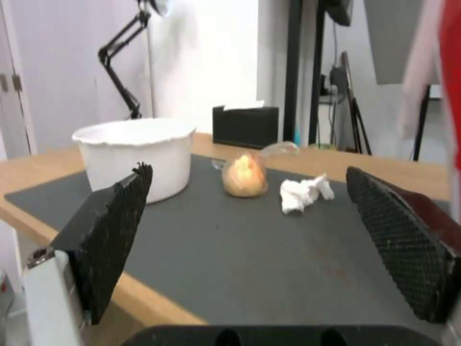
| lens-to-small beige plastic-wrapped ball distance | 43.4 cm |
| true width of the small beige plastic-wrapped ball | 8.2 cm |
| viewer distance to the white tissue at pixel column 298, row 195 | 40.6 cm |
